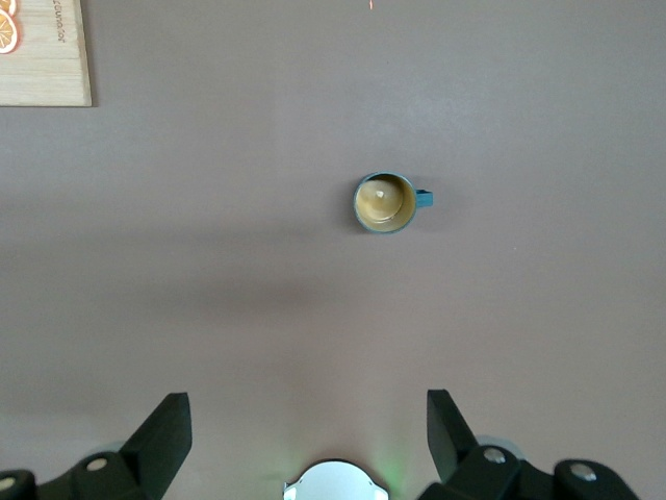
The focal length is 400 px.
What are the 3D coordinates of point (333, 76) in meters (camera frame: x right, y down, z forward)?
(-0.003, -0.253, 0.580)

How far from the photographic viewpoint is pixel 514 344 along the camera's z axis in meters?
0.656

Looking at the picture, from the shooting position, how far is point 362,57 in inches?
22.55

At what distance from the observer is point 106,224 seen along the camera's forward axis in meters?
0.646

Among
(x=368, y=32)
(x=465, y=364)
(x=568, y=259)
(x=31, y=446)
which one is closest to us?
(x=368, y=32)

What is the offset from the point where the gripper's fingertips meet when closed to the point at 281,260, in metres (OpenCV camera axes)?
(-0.076, -0.045, 0.481)

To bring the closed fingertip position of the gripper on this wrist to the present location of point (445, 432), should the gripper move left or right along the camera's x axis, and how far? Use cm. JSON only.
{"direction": "right", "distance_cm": 4.4}

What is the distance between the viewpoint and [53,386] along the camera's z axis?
71.7 cm

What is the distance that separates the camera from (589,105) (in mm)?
571

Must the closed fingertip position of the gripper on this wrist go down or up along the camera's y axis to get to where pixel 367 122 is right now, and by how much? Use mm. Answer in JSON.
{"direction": "up", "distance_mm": 250}

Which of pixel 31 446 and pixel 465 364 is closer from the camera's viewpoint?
pixel 465 364

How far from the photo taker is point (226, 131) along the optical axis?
0.605m

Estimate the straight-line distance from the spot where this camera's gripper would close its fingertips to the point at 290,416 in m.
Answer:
0.593

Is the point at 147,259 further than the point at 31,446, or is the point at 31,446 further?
the point at 31,446

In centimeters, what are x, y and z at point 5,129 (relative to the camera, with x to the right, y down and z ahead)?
(-51.2, -18.9, 61.9)

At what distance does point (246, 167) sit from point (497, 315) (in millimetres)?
461

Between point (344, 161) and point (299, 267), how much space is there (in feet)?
0.589

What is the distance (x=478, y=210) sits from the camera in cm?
61.2

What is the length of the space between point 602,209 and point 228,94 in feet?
1.922

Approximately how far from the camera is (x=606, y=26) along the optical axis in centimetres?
54.8

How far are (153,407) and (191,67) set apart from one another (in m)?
0.576

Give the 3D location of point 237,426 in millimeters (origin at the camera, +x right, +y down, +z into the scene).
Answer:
(-175, 312, 716)

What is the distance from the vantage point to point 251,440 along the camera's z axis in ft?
2.364

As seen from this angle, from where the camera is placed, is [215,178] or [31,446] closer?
[215,178]

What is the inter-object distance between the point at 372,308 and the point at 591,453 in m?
0.464

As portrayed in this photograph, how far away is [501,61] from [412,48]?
12.6 cm

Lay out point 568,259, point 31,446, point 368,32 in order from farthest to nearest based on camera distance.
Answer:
point 31,446 → point 568,259 → point 368,32
